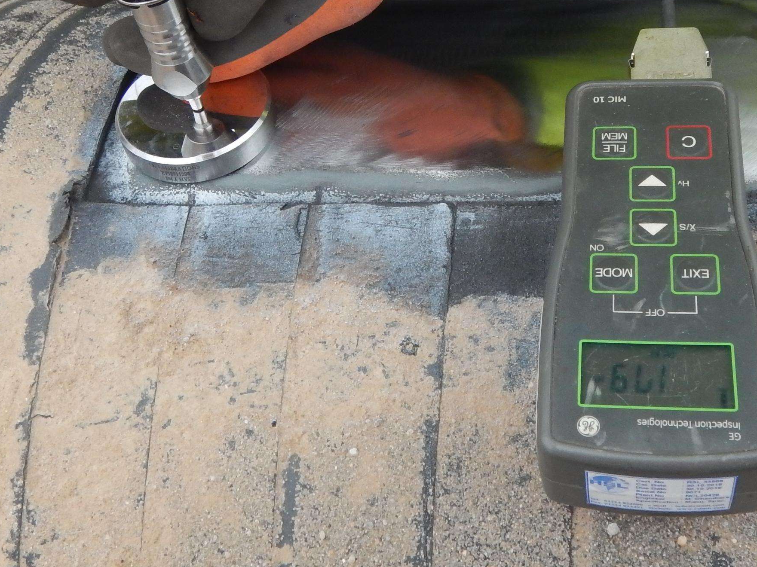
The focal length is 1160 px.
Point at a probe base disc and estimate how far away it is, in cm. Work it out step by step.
Location: (176, 149)
Opposite edges: (120, 135), (267, 147)
Apparent span = √((267 - 120)² + (147 - 135)²) = 147 px
Real span ≈ 5.6 cm
Depth = focal length × real span / apparent span = 1160 × 5.6 / 147 = 44.2 cm
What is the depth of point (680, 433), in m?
0.344
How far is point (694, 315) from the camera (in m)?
0.363
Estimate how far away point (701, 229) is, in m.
0.380
